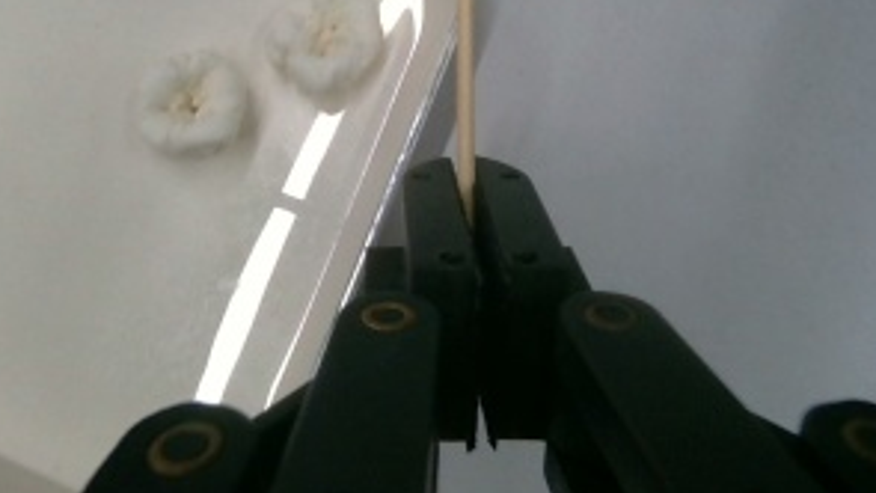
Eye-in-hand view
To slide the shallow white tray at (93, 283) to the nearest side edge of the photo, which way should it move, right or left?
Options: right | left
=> left
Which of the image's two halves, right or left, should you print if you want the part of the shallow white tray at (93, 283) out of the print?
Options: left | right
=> right
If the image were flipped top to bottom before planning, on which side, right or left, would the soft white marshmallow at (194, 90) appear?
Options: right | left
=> left
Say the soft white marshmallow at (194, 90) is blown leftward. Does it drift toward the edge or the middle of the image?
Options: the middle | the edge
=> the edge
